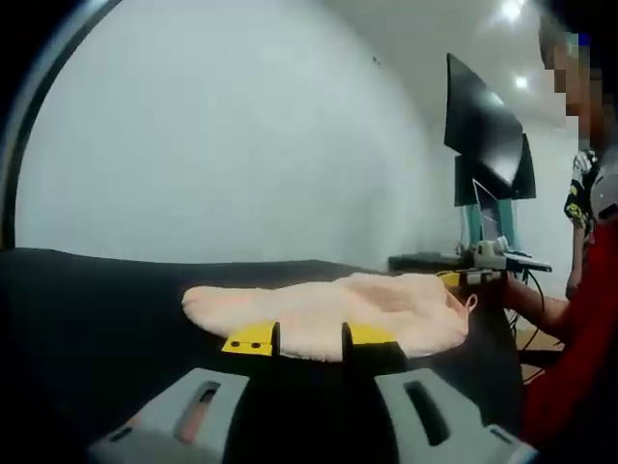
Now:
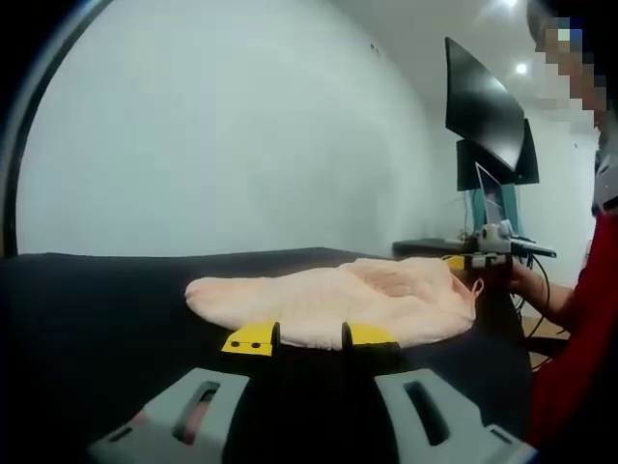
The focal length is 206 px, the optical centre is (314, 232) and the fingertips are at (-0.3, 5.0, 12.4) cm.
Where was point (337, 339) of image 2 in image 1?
[333, 349]
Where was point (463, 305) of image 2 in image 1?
[458, 320]
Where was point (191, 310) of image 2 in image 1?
[188, 318]
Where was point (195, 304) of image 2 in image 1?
[192, 312]
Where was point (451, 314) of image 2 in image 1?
[445, 329]
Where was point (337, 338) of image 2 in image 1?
[333, 348]
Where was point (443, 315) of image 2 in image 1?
[437, 329]
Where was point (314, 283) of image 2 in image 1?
[311, 296]
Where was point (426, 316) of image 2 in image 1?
[420, 330]
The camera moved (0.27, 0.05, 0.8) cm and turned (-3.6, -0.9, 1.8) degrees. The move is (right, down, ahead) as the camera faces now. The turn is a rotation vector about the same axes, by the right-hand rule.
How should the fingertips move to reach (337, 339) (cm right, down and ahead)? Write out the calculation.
In image 1: (333, 349)
Lens distortion: too large to triangulate
Depth ≈ 16.4 cm
Right of the camera ≈ 2.1 cm
Down from the camera ≈ 9.6 cm
Offset = (right, down, depth) - fingertips = (2.1, 9.6, 16.4) - (-0.3, 5.0, 12.4) = (2.4, 4.6, 4.0) cm
If I closed now, would that point be between the fingertips? no
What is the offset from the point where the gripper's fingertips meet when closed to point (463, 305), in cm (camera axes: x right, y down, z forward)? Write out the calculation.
In image 1: (458, 320)
Lens distortion: too large to triangulate
Depth ≈ 21.9 cm
Right of the camera ≈ 21.2 cm
Down from the camera ≈ 10.4 cm
Offset = (right, down, depth) - fingertips = (21.2, 10.4, 21.9) - (-0.3, 5.0, 12.4) = (21.5, 5.4, 9.5) cm
If I closed now, would that point be between the fingertips? no
